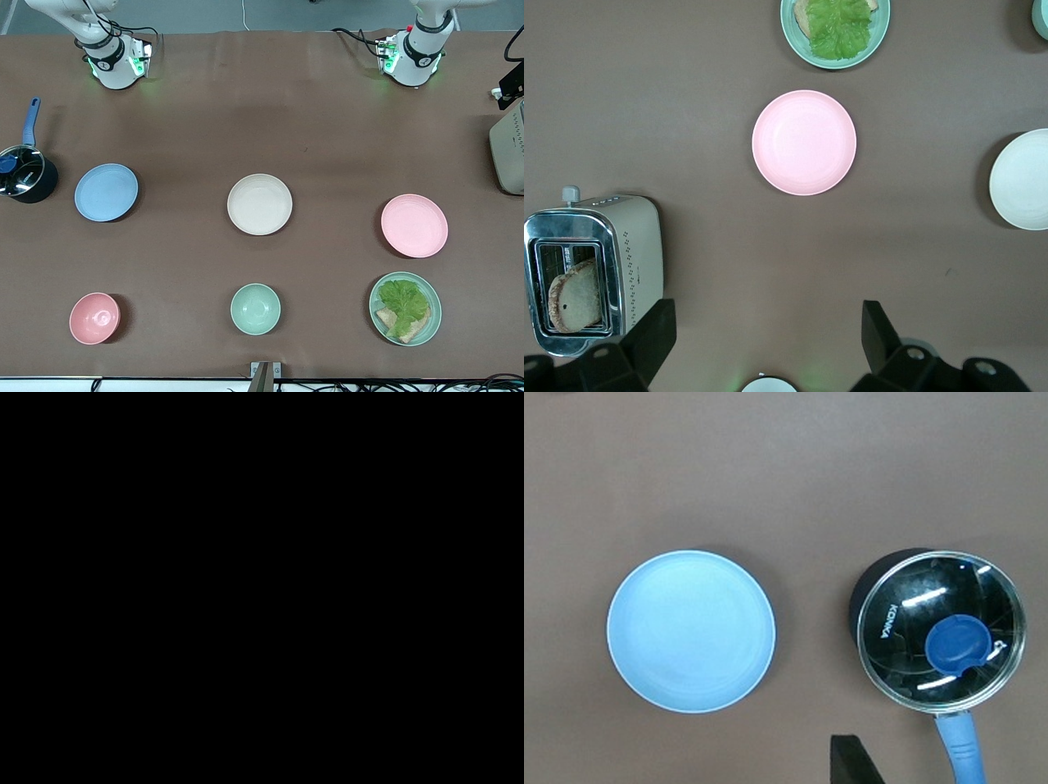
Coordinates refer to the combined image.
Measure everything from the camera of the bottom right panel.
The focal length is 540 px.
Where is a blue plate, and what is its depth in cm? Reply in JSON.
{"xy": [691, 630], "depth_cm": 63.3}
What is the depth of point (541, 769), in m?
0.68
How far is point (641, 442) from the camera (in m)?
0.63
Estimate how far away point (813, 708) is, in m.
0.65
